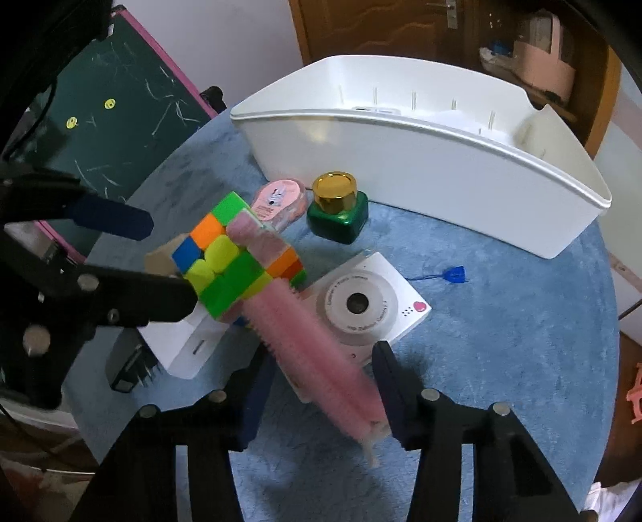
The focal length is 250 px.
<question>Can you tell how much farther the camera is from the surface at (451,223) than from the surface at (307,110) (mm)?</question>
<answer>Approx. 39 millimetres</answer>
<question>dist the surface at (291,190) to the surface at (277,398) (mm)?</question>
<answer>Approx. 158 millimetres</answer>
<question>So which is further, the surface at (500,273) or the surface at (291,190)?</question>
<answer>The surface at (291,190)</answer>
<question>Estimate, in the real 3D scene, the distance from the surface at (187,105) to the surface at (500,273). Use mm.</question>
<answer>Approx. 708 millimetres</answer>
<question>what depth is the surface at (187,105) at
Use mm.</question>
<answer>Approx. 433 millimetres</answer>
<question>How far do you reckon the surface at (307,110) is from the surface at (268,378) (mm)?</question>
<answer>Approx. 161 millimetres</answer>
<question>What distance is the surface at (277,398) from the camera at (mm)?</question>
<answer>Approx. 134 millimetres</answer>
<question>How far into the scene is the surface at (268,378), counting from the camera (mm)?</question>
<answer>Approx. 98 millimetres</answer>
